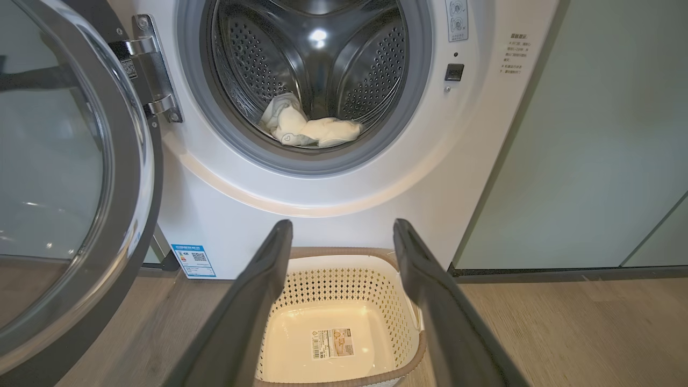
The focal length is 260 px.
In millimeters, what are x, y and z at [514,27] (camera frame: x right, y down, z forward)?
(201, -189, 297)

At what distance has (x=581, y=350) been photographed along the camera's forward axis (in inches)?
20.34

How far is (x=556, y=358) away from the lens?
0.503m

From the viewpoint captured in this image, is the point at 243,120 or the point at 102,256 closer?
the point at 102,256

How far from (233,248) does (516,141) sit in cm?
54.5

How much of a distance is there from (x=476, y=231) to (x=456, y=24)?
0.365 m

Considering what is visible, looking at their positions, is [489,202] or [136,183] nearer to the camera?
[136,183]

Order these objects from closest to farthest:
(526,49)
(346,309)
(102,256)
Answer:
(102,256) < (526,49) < (346,309)

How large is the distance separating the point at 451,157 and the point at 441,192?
0.070 metres

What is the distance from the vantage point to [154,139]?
1.118 ft

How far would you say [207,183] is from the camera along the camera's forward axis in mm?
438

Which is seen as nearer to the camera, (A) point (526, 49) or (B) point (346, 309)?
(A) point (526, 49)

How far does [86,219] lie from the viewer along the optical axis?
274mm

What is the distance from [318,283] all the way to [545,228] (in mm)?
469

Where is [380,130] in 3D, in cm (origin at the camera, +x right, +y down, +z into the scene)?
(5.7, -8.8, 40.1)

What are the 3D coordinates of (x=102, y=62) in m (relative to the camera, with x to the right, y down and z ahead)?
(-0.188, -0.099, 0.196)

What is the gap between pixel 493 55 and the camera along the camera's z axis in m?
0.316

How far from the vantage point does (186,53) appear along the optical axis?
13.02 inches

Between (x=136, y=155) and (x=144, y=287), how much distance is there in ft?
1.827

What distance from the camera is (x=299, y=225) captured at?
49.8cm

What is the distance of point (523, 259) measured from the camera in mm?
562

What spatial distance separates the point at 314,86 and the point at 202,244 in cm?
42.8

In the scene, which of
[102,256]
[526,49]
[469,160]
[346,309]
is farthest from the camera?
[346,309]
